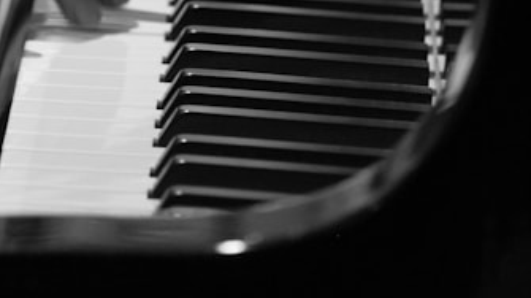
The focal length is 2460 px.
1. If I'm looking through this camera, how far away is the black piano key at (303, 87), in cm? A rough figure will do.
about 91 cm
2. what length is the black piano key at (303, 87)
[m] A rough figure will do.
about 0.10 m
